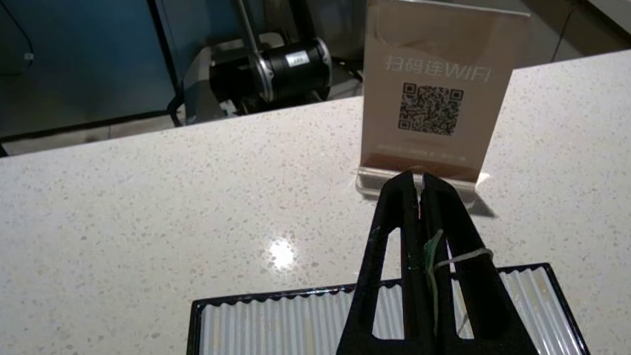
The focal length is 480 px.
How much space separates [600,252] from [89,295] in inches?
14.88

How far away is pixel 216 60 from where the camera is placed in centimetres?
161.6

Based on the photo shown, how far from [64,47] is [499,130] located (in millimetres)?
1544

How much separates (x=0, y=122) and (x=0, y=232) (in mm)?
1599

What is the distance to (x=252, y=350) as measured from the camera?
0.155 metres

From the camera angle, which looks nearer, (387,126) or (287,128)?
(387,126)

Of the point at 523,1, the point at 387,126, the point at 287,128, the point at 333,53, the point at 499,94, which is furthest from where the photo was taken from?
the point at 333,53

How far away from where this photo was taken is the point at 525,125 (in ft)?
1.498

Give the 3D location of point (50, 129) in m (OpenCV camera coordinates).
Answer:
(-0.912, -0.161, 1.821)

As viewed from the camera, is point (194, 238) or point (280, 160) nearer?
point (194, 238)

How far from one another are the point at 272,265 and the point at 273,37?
4.837ft

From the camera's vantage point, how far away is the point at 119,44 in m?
1.663

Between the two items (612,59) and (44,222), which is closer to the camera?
(44,222)

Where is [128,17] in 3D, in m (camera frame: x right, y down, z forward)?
(-0.567, -0.489, 1.614)

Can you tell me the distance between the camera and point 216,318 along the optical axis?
16.5 centimetres

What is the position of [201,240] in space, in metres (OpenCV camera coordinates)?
(-0.084, 0.048, 0.376)

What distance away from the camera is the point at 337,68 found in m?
1.565

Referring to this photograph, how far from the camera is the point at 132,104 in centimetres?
181.8

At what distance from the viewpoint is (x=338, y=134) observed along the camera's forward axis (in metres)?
0.456

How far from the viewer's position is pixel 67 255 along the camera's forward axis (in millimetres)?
371

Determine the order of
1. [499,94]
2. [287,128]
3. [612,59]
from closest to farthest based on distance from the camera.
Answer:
[499,94], [287,128], [612,59]

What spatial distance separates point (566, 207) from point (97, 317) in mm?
364

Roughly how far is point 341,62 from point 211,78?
41.3 centimetres
